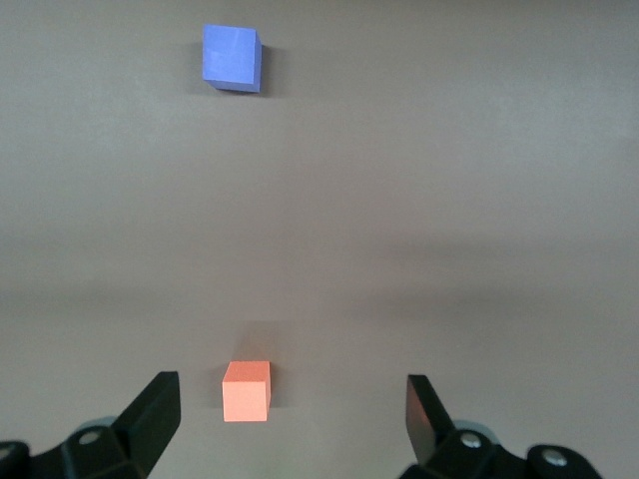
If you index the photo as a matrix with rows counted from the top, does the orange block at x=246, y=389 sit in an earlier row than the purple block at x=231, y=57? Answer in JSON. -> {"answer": "no"}
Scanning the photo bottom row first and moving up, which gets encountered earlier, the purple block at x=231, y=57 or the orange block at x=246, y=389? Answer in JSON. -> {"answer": "the orange block"}
